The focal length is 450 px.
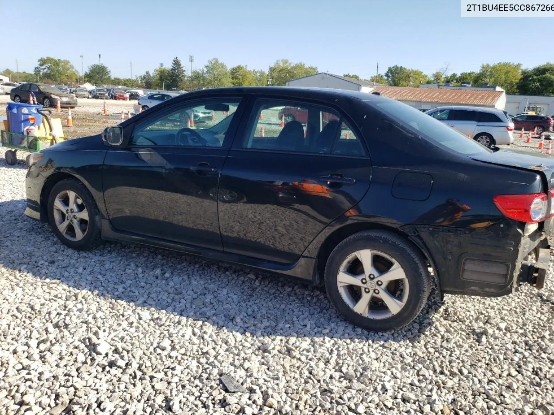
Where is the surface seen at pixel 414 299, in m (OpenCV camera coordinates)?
(0.96, 0.64, 3.17)

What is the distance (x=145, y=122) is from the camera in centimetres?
422

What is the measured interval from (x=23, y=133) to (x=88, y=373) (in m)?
7.90

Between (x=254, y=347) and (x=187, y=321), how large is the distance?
60cm

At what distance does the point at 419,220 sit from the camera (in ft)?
10.1

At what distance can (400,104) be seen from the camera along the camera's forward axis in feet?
13.4

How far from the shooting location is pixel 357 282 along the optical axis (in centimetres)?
331

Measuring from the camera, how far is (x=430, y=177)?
10.1ft

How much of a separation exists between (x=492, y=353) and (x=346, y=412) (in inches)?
50.8

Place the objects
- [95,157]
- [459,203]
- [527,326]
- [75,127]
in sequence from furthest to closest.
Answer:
[75,127], [95,157], [527,326], [459,203]

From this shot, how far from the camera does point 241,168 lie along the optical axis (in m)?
3.65

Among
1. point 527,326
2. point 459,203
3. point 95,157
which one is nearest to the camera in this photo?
point 459,203

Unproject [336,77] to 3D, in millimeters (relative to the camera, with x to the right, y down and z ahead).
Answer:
(7791, -17012, 59253)

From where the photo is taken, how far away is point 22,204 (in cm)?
617

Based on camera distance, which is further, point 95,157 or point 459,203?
point 95,157

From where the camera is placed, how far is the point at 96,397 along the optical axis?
2.53 metres

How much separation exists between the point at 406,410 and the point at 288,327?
1082 mm

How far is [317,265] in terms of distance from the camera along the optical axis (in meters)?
3.52

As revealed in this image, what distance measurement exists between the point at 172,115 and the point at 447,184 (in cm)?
247

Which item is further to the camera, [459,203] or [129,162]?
[129,162]

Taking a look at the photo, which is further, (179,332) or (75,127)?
(75,127)

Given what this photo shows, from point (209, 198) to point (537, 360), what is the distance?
8.81 feet

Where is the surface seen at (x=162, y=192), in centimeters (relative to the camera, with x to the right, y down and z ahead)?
(-100, -13, 399)
